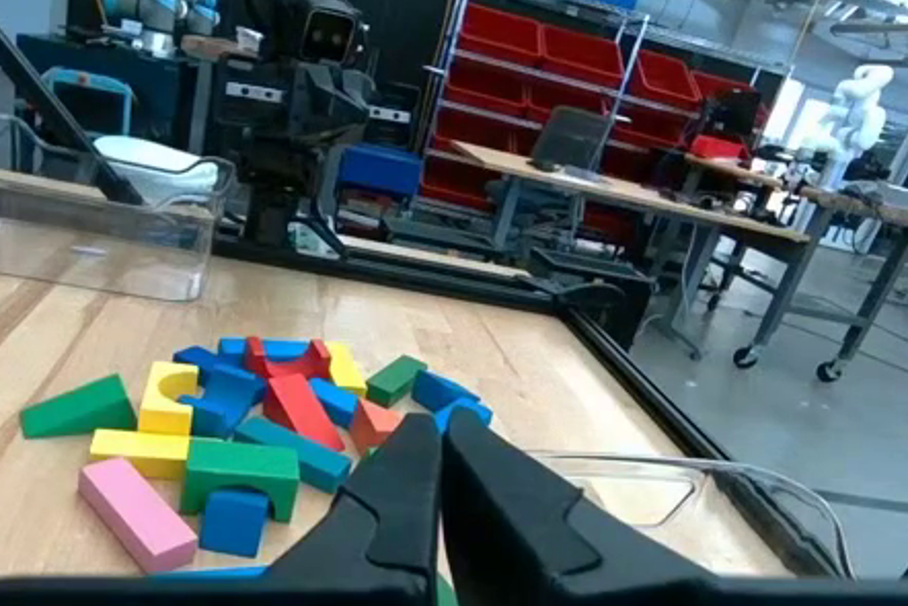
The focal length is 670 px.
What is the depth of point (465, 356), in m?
0.637
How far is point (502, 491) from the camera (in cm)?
7.6
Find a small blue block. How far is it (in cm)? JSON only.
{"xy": [235, 512], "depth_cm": 33.0}
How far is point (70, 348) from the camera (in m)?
0.476
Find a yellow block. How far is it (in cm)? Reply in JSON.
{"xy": [161, 415], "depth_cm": 38.3}
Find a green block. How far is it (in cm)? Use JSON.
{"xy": [89, 409], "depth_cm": 39.0}
